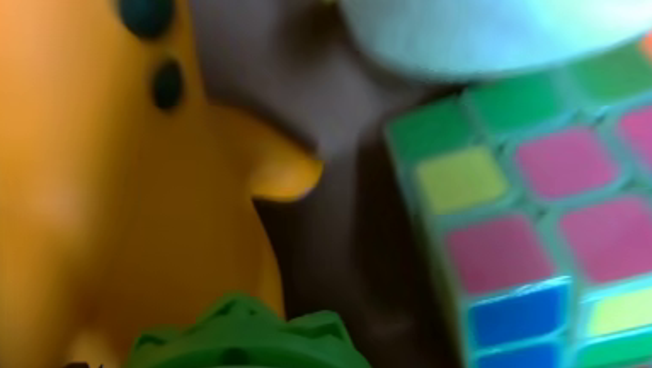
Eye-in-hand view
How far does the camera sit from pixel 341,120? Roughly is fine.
16 cm.
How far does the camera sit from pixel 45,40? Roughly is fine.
9 cm.
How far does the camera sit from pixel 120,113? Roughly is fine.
10 cm.
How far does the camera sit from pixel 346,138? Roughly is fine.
16 cm.
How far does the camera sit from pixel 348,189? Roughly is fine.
16 cm.
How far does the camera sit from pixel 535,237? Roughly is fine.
11 cm.
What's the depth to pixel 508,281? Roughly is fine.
10 cm.
